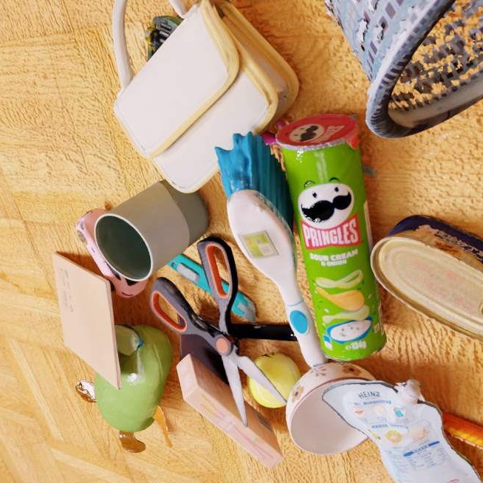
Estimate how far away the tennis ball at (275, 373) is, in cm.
81.0
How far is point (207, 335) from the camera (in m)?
0.792
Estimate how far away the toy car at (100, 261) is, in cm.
86.7
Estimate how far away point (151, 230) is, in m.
0.720
